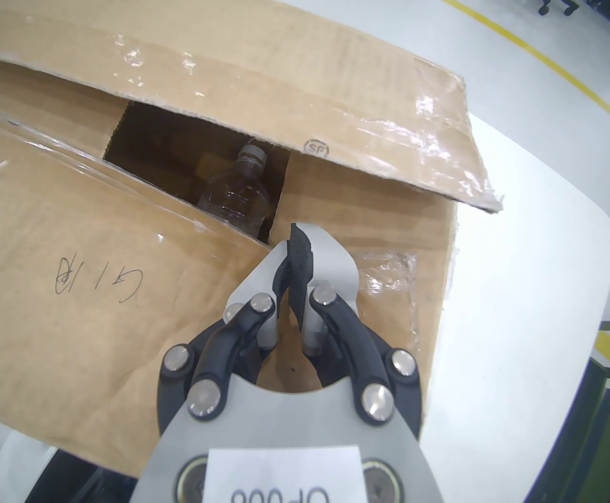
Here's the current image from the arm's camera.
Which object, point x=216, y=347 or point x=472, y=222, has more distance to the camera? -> Point x=472, y=222
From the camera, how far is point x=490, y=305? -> About 0.260 metres
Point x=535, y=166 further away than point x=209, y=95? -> Yes
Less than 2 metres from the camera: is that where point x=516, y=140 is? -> Yes
